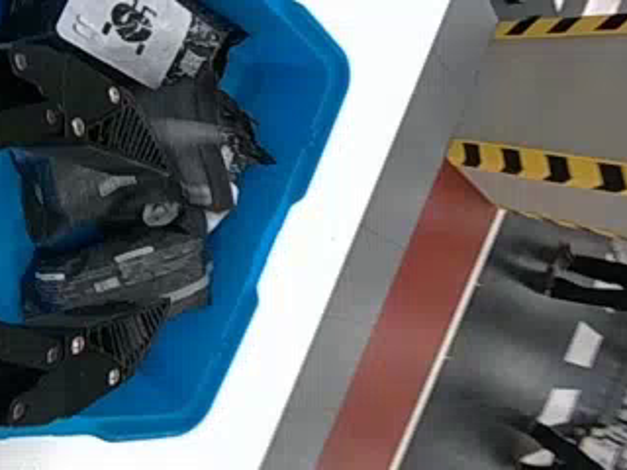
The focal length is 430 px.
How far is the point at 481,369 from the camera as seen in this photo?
3273 millimetres

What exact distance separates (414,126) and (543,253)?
2.354 meters

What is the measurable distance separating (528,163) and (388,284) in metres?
0.802

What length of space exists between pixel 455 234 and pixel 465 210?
0.486ft

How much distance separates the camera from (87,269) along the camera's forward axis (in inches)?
10.52

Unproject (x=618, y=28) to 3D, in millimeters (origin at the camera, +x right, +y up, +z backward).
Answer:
(1211, 824, -1695)

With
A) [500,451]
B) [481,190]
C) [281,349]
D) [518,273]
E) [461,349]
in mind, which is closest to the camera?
[281,349]

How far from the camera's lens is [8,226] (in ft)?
0.866

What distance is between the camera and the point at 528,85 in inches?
73.16

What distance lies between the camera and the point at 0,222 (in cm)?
26.0

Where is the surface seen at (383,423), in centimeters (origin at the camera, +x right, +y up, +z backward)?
(40.4, -110.3, -248.2)

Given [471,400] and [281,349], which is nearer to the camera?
[281,349]

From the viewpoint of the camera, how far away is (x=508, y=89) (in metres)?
1.909

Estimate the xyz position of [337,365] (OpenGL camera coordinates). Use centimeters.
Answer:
(11.2, -60.2, -196.9)

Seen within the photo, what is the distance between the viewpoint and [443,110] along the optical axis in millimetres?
1963

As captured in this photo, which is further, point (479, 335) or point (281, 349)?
point (479, 335)

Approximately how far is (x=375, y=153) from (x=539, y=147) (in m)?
1.528

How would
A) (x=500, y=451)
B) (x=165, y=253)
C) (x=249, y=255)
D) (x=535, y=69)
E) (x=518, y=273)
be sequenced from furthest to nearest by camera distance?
1. (x=500, y=451)
2. (x=518, y=273)
3. (x=535, y=69)
4. (x=249, y=255)
5. (x=165, y=253)

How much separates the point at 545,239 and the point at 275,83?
12.154ft

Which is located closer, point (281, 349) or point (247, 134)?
point (247, 134)

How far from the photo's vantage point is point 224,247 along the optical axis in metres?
0.350

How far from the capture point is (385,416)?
2478 mm

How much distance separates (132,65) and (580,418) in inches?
353.83
